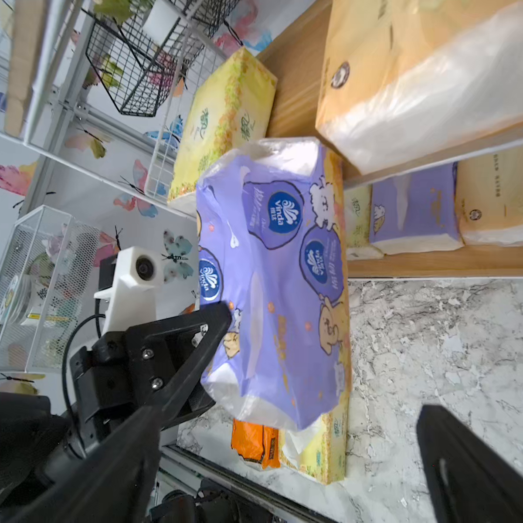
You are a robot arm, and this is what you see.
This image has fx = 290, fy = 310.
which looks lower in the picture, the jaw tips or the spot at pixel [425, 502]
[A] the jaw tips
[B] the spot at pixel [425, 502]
[B]
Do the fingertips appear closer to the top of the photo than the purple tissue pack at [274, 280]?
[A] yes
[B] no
[B]
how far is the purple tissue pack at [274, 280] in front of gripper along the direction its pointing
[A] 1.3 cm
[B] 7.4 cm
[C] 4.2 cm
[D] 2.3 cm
[B]
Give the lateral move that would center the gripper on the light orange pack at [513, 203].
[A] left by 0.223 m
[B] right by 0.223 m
[B]
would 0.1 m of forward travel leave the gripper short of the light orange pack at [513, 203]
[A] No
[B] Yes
[B]
